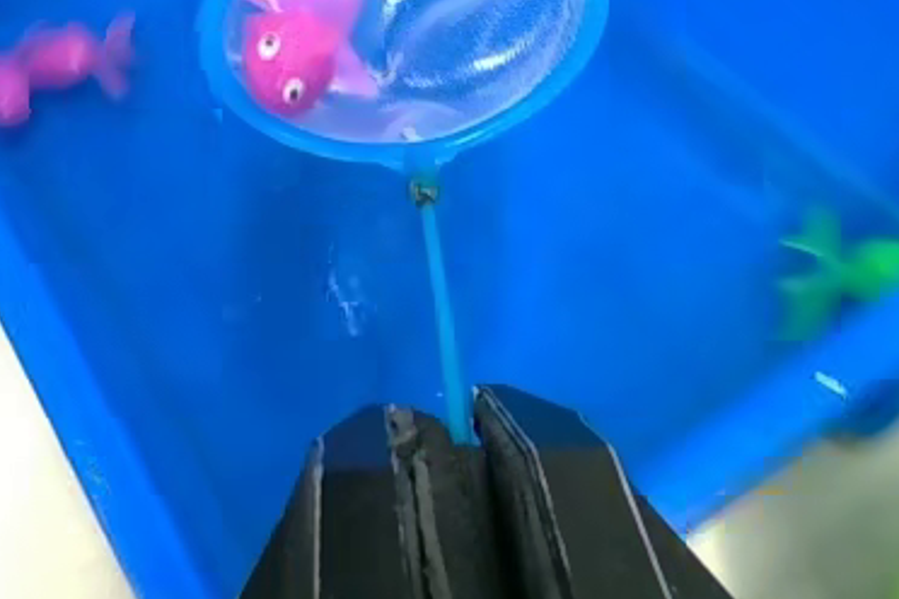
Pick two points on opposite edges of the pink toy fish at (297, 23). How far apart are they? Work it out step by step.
Physical span ≈ 2.2 cm
Opposite edges: (245, 31), (358, 15)
Span in the image = √((358 − 245)² + (31 − 15)²) = 114 px
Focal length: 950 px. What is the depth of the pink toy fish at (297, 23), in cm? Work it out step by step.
Distance from the camera = focal length × physical span ÷ span in the image = 950 × 2.2 ÷ 114 = 18.3 cm
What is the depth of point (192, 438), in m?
0.231
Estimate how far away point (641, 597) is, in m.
0.062
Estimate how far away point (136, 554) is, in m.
0.143
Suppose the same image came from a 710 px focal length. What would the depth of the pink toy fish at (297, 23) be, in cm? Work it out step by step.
Distance from the camera = focal length × physical span ÷ span in the image = 710 × 2.2 ÷ 114 = 13.7 cm
